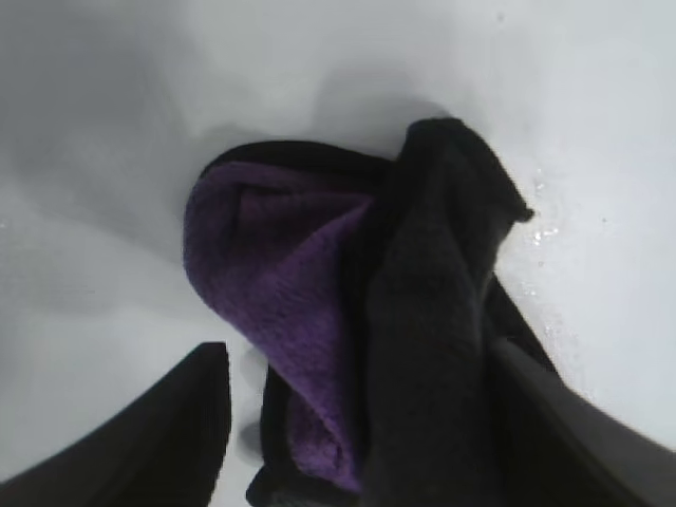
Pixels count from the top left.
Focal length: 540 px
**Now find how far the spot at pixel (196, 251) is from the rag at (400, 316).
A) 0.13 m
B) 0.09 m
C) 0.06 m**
C)

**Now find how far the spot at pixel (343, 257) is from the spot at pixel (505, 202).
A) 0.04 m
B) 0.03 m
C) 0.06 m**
A)

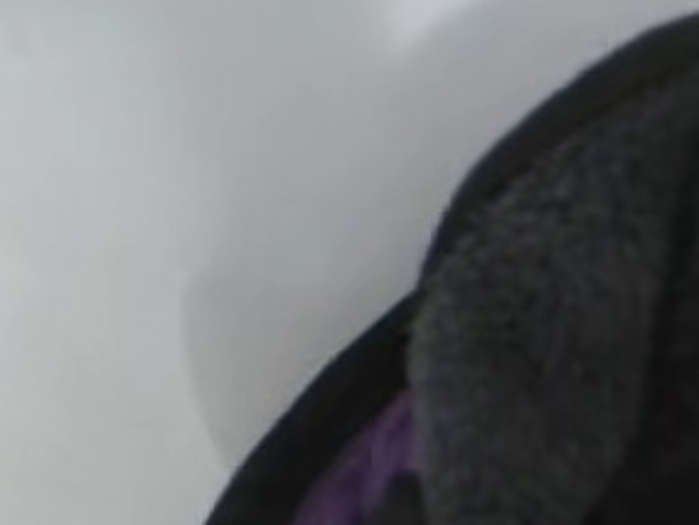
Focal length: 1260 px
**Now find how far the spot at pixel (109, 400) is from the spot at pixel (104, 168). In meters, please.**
0.03 m

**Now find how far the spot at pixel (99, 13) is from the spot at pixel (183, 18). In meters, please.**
0.01 m

